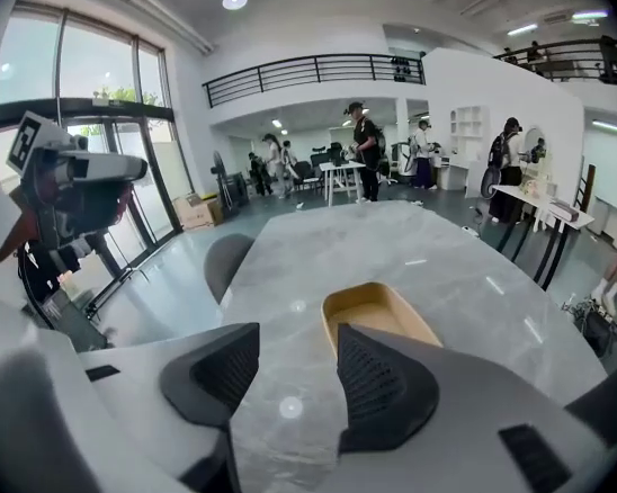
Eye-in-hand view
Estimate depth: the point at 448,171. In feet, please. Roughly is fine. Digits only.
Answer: 9
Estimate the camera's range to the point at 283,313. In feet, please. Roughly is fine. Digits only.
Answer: 1
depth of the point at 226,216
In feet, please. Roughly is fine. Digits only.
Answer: 11
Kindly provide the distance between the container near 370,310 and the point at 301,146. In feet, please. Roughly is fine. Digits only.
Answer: 22
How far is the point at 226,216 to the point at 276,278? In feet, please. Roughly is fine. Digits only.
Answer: 12
